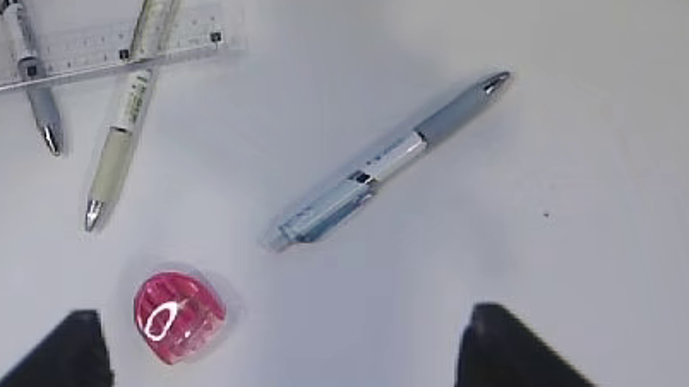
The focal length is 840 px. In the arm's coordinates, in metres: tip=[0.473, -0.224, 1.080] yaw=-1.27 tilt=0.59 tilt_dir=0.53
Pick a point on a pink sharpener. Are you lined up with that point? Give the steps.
Pink sharpener: pixel (180, 317)
Where the gripper would land: (354, 289)
Gap right in the image ≈ -0.083 m
Gap up in the image ≈ -0.013 m
Image right, in the arm's axes = (cos(yaw), sin(yaw)) = (cos(-1.27), sin(-1.27)) = (0.296, -0.955)
Image up, in the arm's axes = (-sin(yaw), cos(yaw)) = (0.955, 0.296)
Move = gap right · image right + gap up · image up = -0.083 · (0.296, -0.955) + (-0.013) · (0.955, 0.296) = (-0.037, 0.075) m
Goal = tip + move = (0.473, -0.224) + (-0.037, 0.075) = (0.436, -0.149) m
Distance to move = √((-0.037)² + 0.075²) = 0.084 m
Lined up (within 0.02 m)? 0.084 ≥ 0.02, so no
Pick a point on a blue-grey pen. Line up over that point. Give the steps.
Blue-grey pen: pixel (387, 161)
Where the gripper would land: (354, 289)
Gap right in the image ≈ 0.018 m
Gap up in the image ≈ 0.061 m
Image right, in the arm's axes = (cos(yaw), sin(yaw)) = (cos(-1.27), sin(-1.27)) = (0.296, -0.955)
Image up, in the arm's axes = (-sin(yaw), cos(yaw)) = (0.955, 0.296)
Move = gap right · image right + gap up · image up = 0.018 · (0.296, -0.955) + 0.061 · (0.955, 0.296) = (0.064, 0.001) m
Goal = tip + move = (0.473, -0.224) + (0.064, 0.001) = (0.537, -0.223) m
Distance to move = √(0.064² + 0.001²) = 0.064 m
Lined up before moving (within 0.02 m)? 0.064 ≥ 0.02, so no
